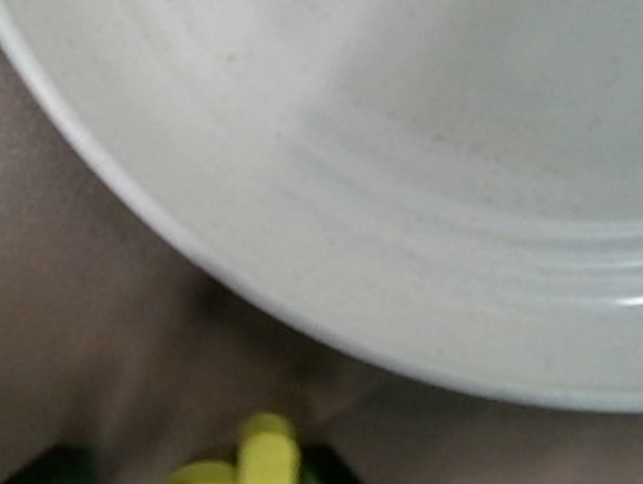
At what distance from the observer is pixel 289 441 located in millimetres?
146

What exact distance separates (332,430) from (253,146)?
53 mm

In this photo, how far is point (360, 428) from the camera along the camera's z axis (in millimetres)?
153

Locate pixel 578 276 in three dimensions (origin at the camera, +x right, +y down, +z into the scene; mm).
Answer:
(39, 5, 140)

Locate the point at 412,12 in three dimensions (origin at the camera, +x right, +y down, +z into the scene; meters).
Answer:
(0.014, -0.035, 0.131)

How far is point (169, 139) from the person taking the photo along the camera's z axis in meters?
0.12

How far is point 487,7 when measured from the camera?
0.434ft

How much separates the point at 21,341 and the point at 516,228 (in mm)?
81

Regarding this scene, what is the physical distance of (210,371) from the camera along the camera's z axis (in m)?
0.15

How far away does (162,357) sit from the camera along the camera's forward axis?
0.15 m

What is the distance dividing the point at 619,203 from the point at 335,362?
5.2cm

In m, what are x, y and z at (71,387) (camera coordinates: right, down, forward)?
(-0.041, 0.024, 0.145)

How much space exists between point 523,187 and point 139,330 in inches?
2.58

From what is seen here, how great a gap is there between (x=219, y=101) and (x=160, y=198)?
0.067 ft

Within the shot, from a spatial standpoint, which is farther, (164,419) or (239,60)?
(164,419)

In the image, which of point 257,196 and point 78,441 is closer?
point 257,196

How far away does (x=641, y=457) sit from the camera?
0.16 metres

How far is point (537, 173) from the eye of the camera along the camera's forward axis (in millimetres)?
140

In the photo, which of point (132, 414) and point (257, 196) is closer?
point (257, 196)

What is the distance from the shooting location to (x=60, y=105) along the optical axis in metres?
0.11

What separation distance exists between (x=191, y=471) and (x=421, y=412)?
0.130 feet
